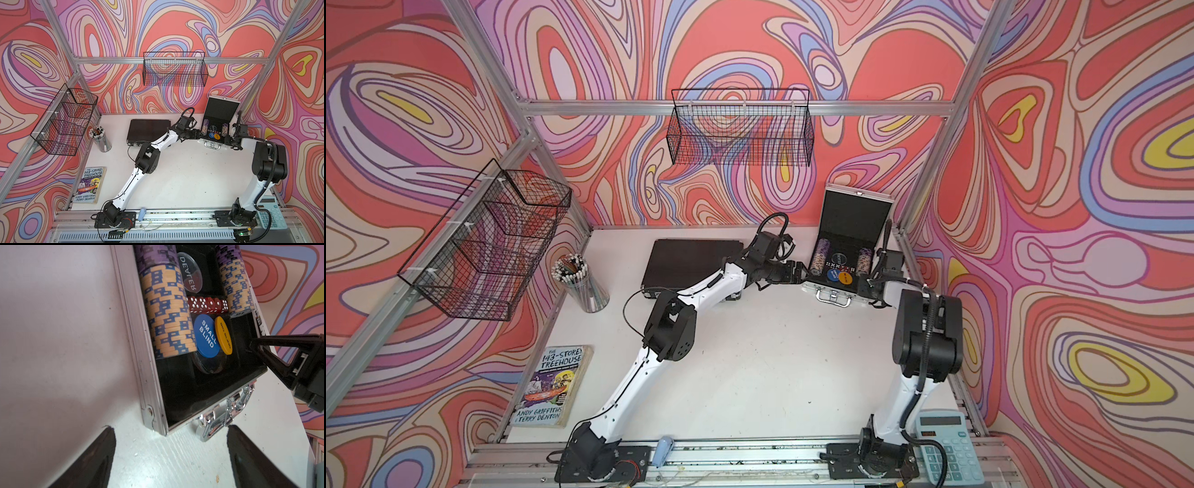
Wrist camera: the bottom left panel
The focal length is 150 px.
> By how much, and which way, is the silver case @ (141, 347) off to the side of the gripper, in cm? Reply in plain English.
I need to move sideways to line up with the silver case @ (141, 347), and the move is 2.1 cm to the left.
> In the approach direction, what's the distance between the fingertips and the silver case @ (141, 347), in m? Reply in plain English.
For the fingertips to be even with the silver case @ (141, 347), the arm must advance 0.043 m.
